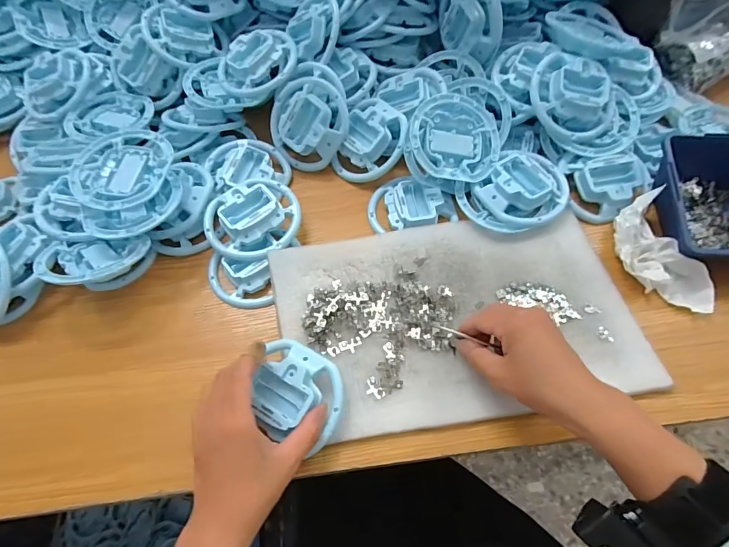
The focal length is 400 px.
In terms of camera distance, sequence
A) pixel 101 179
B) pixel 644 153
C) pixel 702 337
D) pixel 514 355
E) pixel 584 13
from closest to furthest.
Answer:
pixel 514 355
pixel 702 337
pixel 101 179
pixel 644 153
pixel 584 13

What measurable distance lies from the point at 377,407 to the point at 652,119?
0.482m

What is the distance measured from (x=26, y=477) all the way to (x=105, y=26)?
22.56 inches

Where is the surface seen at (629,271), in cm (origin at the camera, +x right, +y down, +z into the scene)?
(26.9, 0.0, 41.2)

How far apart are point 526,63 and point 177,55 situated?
1.412ft

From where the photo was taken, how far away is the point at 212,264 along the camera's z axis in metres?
0.441

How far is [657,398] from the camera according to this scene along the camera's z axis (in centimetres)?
35.2

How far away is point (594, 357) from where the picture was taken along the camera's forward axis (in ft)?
1.218

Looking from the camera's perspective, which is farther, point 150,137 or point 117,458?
point 150,137

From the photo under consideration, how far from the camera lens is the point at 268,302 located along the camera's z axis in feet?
1.405

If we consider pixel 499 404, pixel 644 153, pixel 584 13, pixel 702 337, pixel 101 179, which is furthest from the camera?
pixel 584 13

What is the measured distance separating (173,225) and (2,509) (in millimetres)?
295

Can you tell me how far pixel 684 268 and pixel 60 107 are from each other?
744mm

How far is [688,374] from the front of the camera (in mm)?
361

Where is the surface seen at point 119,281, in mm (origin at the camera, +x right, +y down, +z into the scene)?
(-267, 10, 437)

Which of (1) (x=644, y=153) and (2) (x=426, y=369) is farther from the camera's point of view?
(1) (x=644, y=153)

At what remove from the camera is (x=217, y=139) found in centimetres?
53.0

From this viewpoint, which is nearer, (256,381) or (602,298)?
(256,381)

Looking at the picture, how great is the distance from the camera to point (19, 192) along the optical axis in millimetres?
469

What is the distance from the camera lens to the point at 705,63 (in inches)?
20.47

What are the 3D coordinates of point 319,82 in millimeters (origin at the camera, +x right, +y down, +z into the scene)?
(-53, -221, 486)

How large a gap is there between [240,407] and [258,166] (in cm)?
30.7

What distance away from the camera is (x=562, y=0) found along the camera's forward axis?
524 mm
